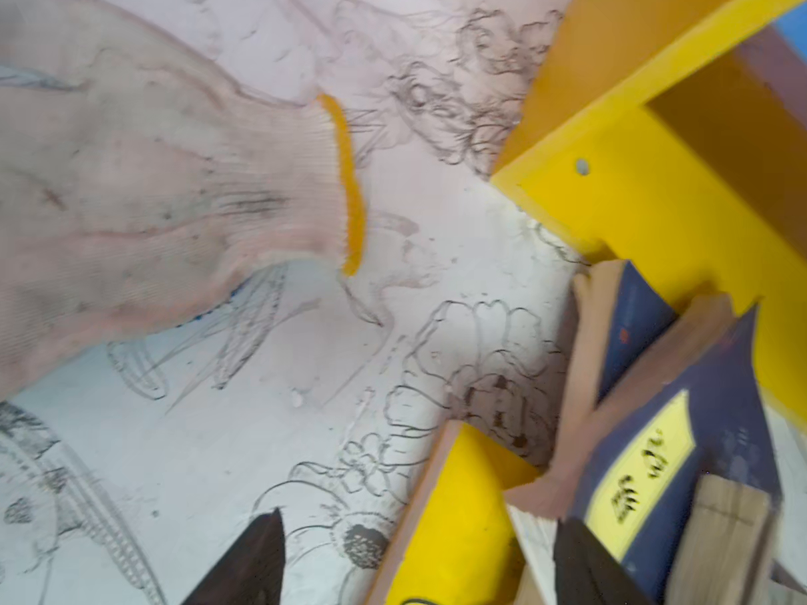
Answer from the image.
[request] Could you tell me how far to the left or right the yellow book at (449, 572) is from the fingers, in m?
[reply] 0.011 m to the right
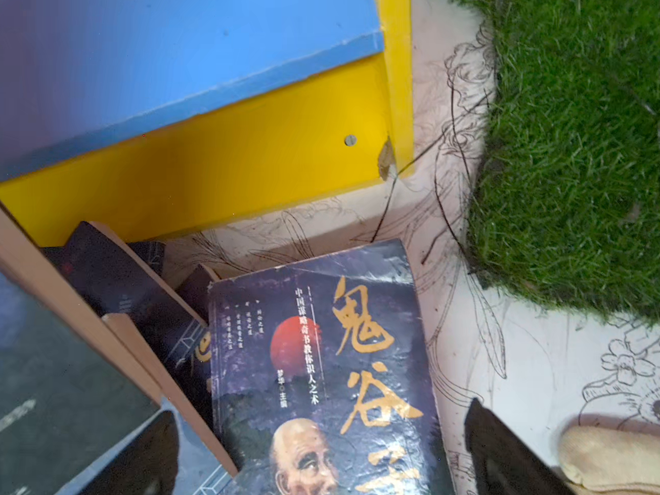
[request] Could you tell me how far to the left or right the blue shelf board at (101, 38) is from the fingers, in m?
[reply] 0.119 m to the left
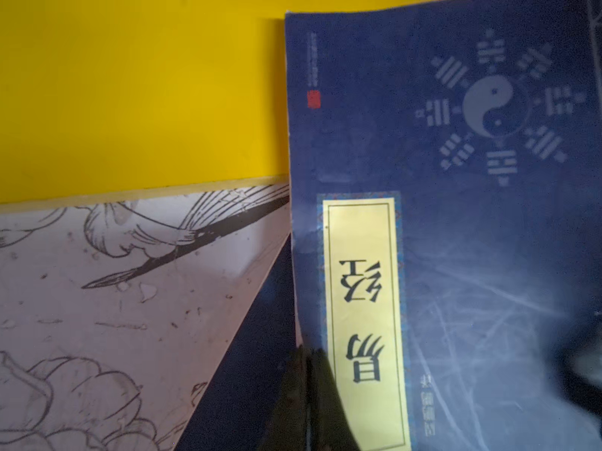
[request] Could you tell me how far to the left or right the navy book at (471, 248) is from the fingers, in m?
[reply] 0.063 m to the right
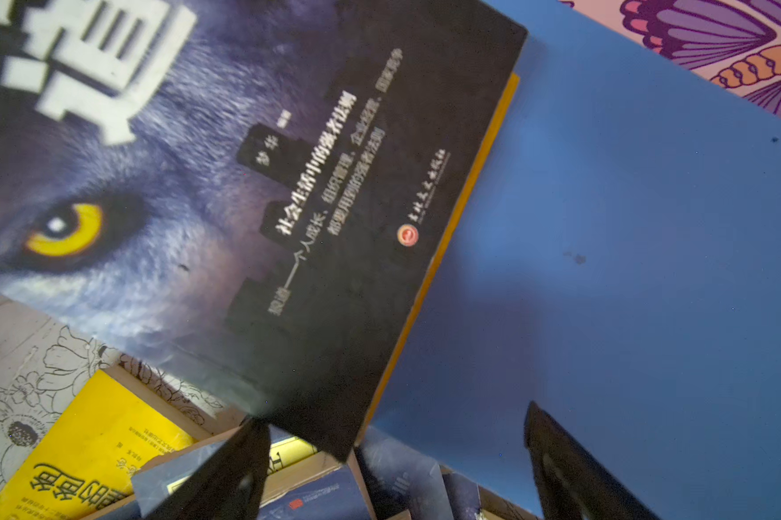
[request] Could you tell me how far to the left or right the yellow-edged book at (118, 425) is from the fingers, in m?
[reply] 0.209 m to the left
